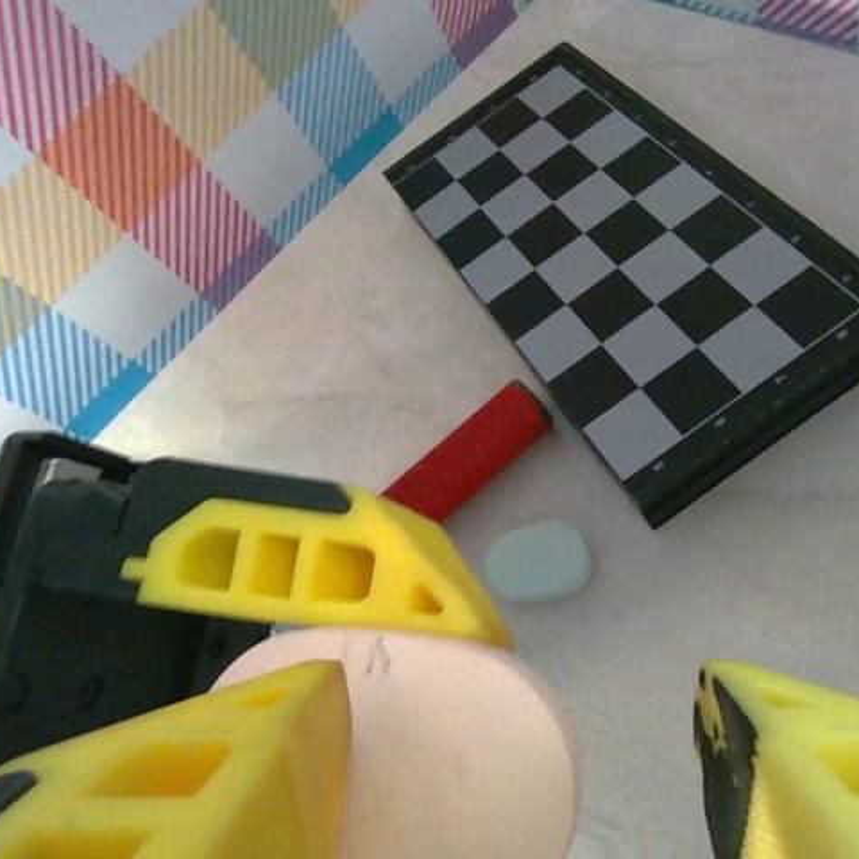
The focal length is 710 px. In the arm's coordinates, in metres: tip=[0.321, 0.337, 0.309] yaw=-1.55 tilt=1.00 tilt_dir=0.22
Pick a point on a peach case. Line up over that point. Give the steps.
Peach case: at (466, 752)
Going straight down, the gripper lands at: (536, 704)
Offset right in the picture ≈ -0.009 m
Offset up in the picture ≈ -0.006 m
Picture right, in the arm's axes = (cos(yaw), sin(yaw)) = (cos(-1.55), sin(-1.55)) = (0.021, -1.000)
Picture up, in the arm's axes = (-sin(yaw), cos(yaw)) = (1.000, 0.021)
Move = offset right * picture right + offset up * picture up = -0.009 * (0.021, -1.000) + (-0.006) * (1.000, 0.021) = (-0.006, 0.009) m
Goal = tip + move = (0.321, 0.337) + (-0.006, 0.009) = (0.315, 0.346) m
Distance to move = sqrt((-0.006)^2 + 0.009^2) = 0.011 m
Lined up before moving (within 0.02 m)? 0.011 < 0.02, so yes
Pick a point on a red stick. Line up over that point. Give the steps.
Red stick: at (475, 448)
Going straight down, the gripper lands at: (536, 704)
Offset right in the picture ≈ -0.106 m
Offset up in the picture ≈ 0.186 m
Picture right, in the arm's axes = (cos(yaw), sin(yaw)) = (cos(-1.55), sin(-1.55)) = (0.021, -1.000)
Picture up, in the arm's axes = (-sin(yaw), cos(yaw)) = (1.000, 0.021)
Move = offset right * picture right + offset up * picture up = -0.106 * (0.021, -1.000) + 0.186 * (1.000, 0.021) = (0.184, 0.110) m
Goal = tip + move = (0.321, 0.337) + (0.184, 0.110) = (0.505, 0.447) m
Distance to move = sqrt(0.184^2 + 0.110^2) = 0.214 m
Lined up before moving (within 0.02 m)? 0.214 >= 0.02, so no
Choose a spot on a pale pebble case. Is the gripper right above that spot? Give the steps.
Pale pebble case: at (537, 561)
Going straight down, the gripper lands at: (536, 704)
Offset right in the picture ≈ -0.073 m
Offset up in the picture ≈ 0.116 m
Picture right, in the arm's axes = (cos(yaw), sin(yaw)) = (cos(-1.55), sin(-1.55)) = (0.021, -1.000)
Picture up, in the arm's axes = (-sin(yaw), cos(yaw)) = (1.000, 0.021)
Move = offset right * picture right + offset up * picture up = -0.073 * (0.021, -1.000) + 0.116 * (1.000, 0.021) = (0.114, 0.075) m
Goal = tip + move = (0.321, 0.337) + (0.114, 0.075) = (0.435, 0.412) m
Distance to move = sqrt(0.114^2 + 0.075^2) = 0.136 m
Lined up (within 0.02 m)? 0.136 >= 0.02, so no
